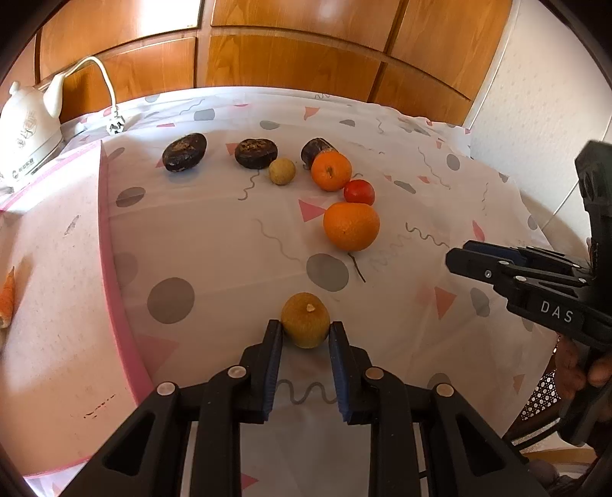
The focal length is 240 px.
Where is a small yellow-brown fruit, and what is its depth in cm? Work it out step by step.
Pixel: (282, 171)
Edges: (267, 170), (296, 172)
Apparent span = sqrt((296 - 267)**2 + (172 - 170)**2) = 29 px
Real span ~ 2.6 cm
Distance = focal length * real span / apparent span = 240 * 2.6 / 29 = 21.5 cm
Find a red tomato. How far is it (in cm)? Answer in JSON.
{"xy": [358, 192], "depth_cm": 20.2}
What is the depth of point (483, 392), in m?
0.118
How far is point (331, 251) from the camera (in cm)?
17.2
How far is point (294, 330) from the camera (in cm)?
11.3
